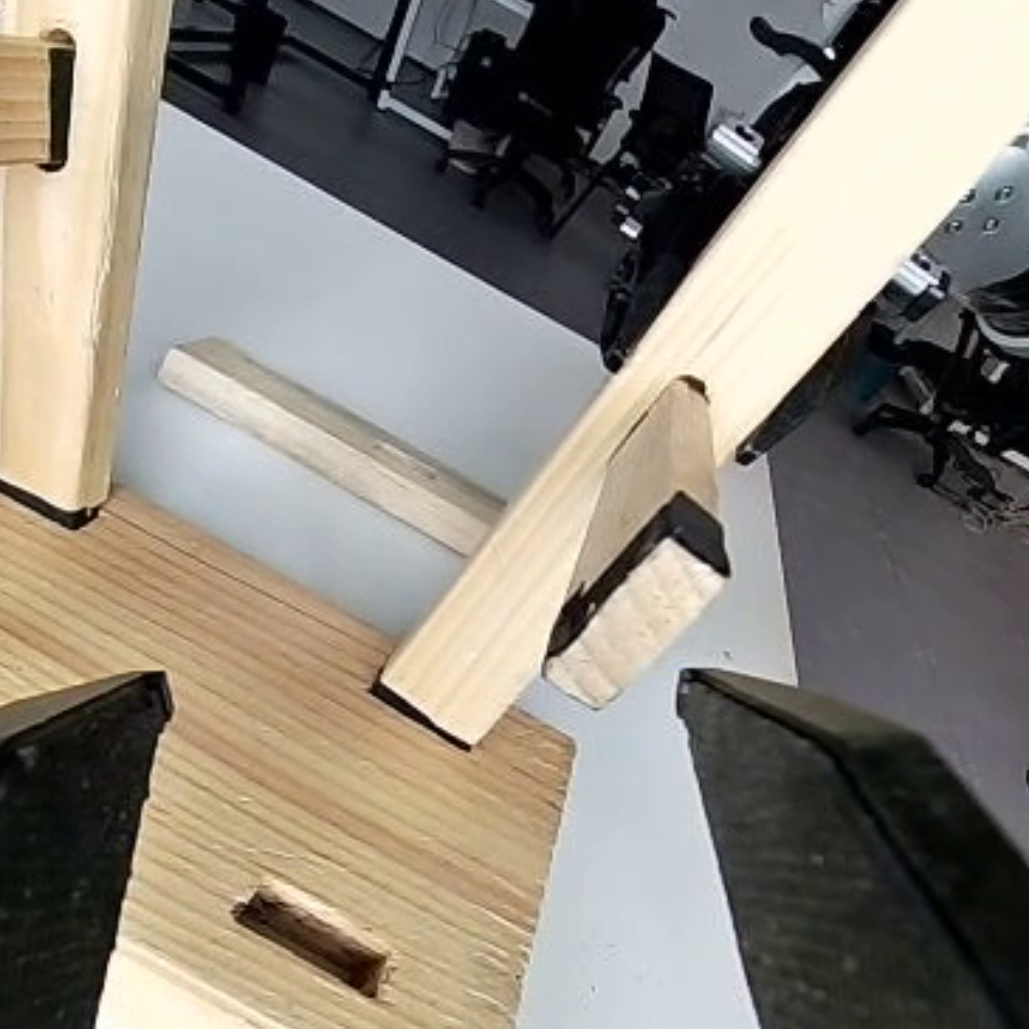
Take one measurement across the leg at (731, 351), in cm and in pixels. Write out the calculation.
Actual size ≈ 3.2 cm
Edge pixels: (672, 301), (782, 395)
Size in the image = √((782 − 672)² + (395 − 301)²) = 145 px
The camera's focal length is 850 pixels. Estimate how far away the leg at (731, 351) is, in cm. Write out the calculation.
Distance = focal length × actual size / size in the image = 850 × 3.2 / 145 = 18.8 cm
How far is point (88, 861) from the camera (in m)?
0.080
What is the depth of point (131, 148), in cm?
19.7
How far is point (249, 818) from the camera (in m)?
0.202
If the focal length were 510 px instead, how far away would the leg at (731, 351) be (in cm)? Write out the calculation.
Distance = focal length × actual size / size in the image = 510 × 3.2 / 145 = 11.3 cm
